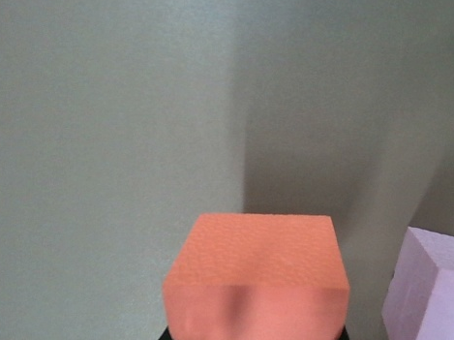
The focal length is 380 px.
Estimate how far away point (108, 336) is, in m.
0.245
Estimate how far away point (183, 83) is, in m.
0.203
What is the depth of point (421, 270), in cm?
19.1
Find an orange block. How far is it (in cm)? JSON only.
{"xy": [257, 284], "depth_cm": 11.6}
